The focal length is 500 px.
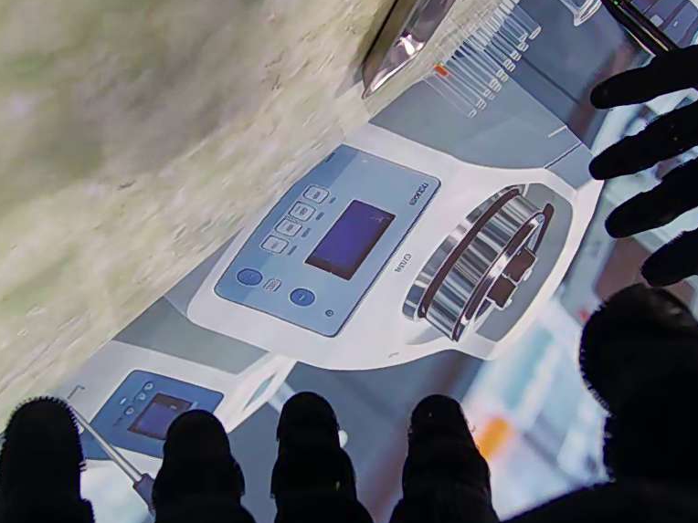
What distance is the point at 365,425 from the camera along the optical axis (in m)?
0.59

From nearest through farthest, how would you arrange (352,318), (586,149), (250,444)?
(250,444)
(352,318)
(586,149)

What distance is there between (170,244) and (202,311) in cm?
18.3

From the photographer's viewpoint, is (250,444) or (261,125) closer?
(261,125)

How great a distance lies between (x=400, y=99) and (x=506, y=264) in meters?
0.33

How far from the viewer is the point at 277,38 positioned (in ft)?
0.92

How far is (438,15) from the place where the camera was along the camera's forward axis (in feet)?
1.59

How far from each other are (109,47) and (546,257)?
2.470ft

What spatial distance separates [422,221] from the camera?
753mm

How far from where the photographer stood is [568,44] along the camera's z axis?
42.86 inches

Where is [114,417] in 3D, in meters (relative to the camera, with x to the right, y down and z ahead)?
(-0.245, 0.163, 0.503)

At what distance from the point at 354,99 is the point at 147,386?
38.8 cm

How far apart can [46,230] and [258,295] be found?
1.263ft

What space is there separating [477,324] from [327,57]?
1.478 ft

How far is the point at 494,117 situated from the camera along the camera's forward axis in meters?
0.93

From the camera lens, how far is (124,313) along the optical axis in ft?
1.51

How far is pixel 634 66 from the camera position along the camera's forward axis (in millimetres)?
1109

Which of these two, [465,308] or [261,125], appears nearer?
[261,125]

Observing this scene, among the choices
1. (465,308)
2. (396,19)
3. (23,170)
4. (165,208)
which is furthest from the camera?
(465,308)

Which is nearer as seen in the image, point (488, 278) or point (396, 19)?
point (396, 19)

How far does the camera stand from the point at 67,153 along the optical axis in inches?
7.86

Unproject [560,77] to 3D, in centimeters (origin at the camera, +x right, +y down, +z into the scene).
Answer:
(43.6, -38.3, 107.1)

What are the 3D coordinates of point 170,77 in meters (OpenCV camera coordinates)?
(-0.081, -0.084, 0.221)
